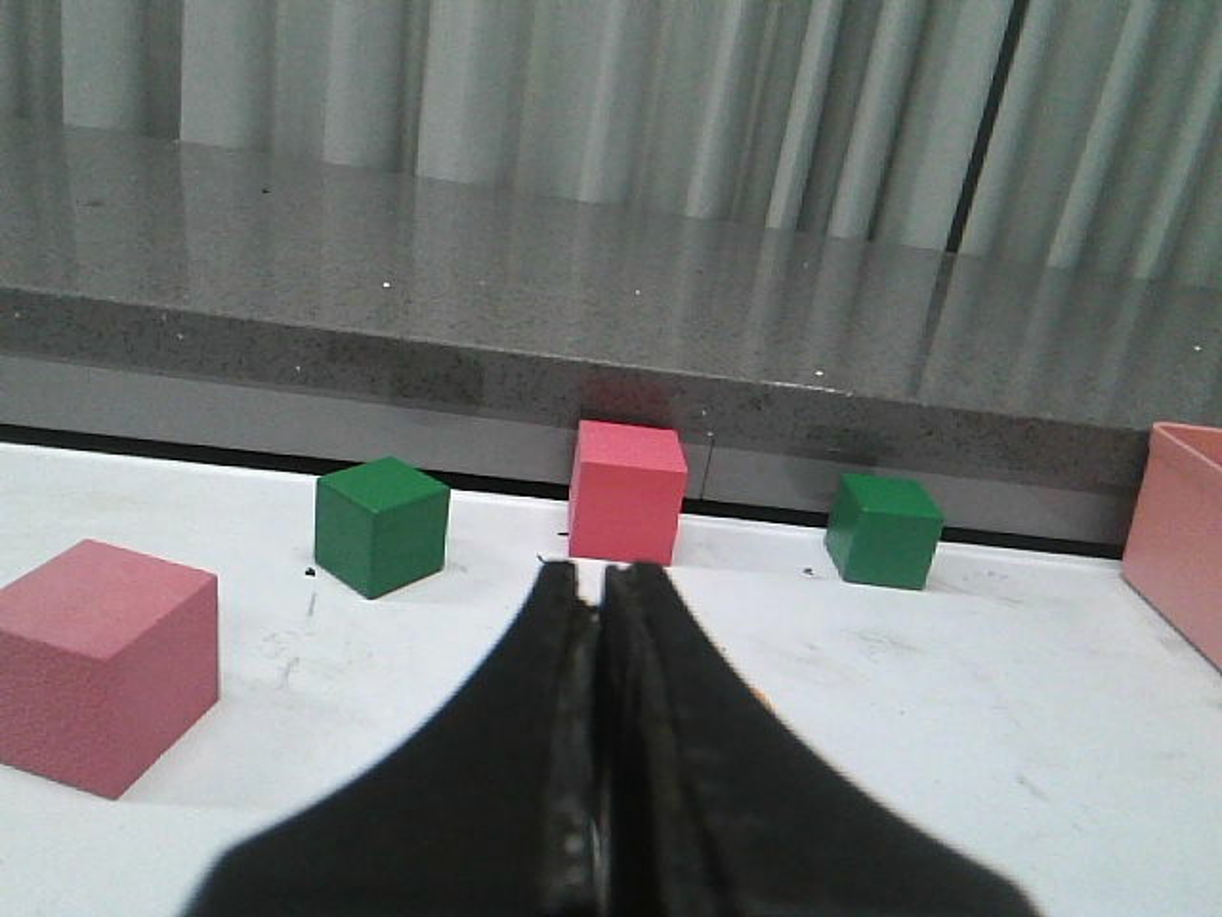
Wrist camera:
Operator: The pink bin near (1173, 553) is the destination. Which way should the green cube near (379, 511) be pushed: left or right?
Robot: right
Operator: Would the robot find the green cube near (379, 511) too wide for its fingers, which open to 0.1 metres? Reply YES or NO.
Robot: NO.
